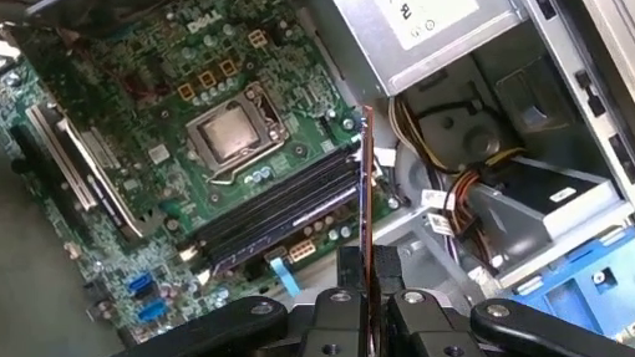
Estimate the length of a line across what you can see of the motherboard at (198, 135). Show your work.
Physical size ≈ 24.5 cm
Opposite edges: (49, 220), (325, 64)
Apparent size = sqrt((325 - 49)^2 + (220 - 64)^2) = 317 px
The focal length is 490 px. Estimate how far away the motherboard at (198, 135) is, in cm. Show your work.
Depth = focal length * physical size / apparent size = 490 * 24.5 / 317 = 37.9 cm
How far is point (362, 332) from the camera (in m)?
0.102
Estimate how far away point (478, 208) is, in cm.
37.0
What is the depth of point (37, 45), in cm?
32.3
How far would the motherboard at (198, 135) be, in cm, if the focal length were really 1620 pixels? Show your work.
Depth = focal length * physical size / apparent size = 1620 * 24.5 / 317 = 125.2 cm
